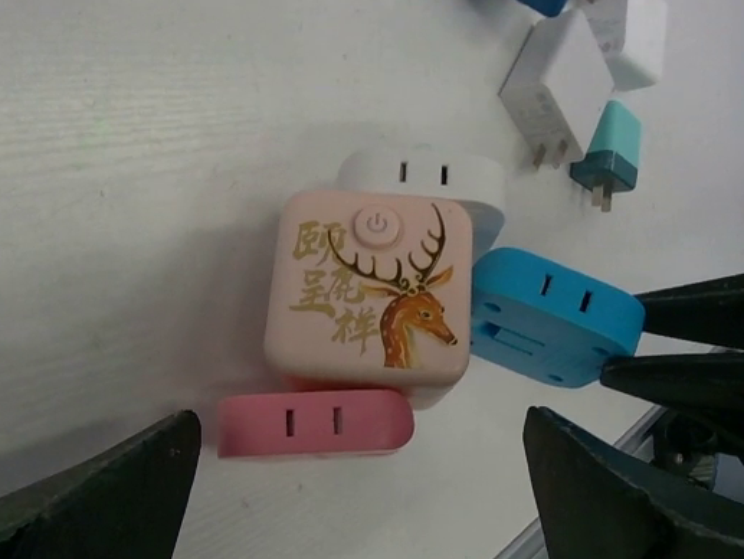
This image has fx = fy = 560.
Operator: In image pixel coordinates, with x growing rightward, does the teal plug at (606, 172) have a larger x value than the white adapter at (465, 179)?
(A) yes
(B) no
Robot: A
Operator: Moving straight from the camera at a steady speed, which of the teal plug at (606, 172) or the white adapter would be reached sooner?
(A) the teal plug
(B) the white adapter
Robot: B
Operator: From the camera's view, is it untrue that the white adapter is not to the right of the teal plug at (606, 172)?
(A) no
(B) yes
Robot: A
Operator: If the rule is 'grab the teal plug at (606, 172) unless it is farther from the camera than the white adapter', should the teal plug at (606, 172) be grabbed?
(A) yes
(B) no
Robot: B
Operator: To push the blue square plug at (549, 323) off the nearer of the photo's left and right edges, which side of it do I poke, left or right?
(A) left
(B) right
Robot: A
